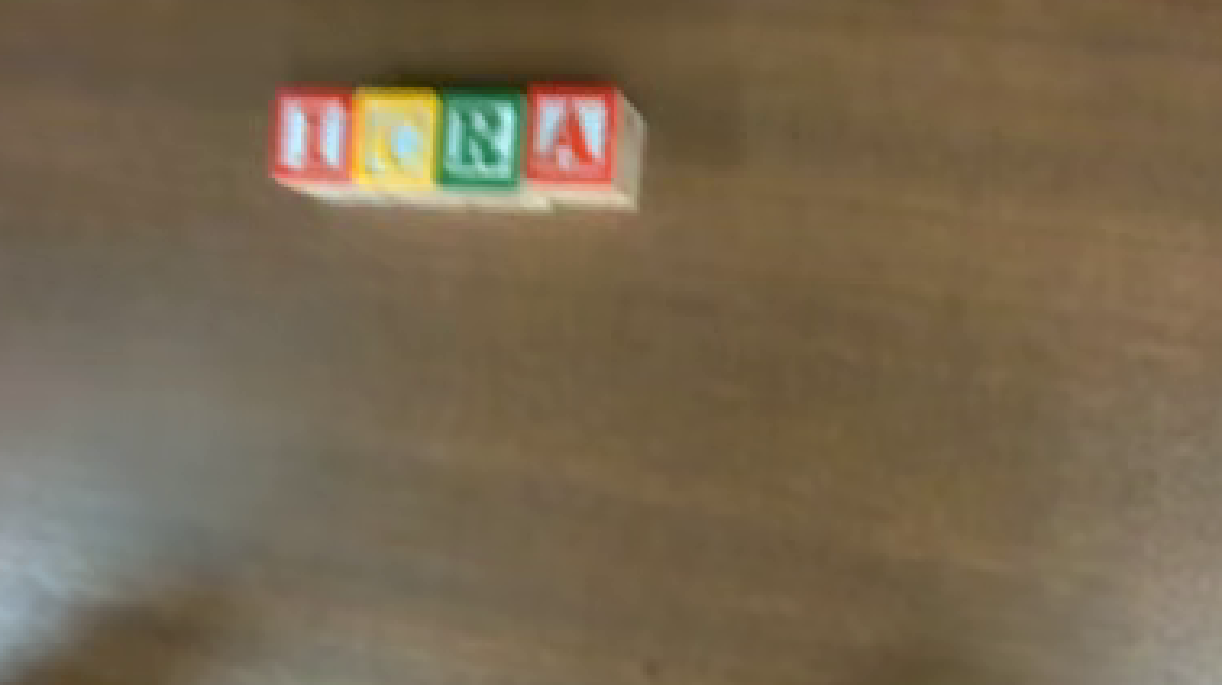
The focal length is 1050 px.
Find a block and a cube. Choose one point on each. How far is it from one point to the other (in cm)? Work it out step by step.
Block: at (580, 117), depth ≈ 33.0 cm
Cube: at (396, 111), depth ≈ 34.3 cm
Difference in the image plane ≈ 6.2 cm
Depth difference = 34.3 − 33.0 = 1.3 cm
Total distance = √(difference in the image plane² + depth difference²) = √(6.2² + 1.3²) = 6.3 cm
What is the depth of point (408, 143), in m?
0.343
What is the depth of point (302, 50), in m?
0.382
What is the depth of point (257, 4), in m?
0.385
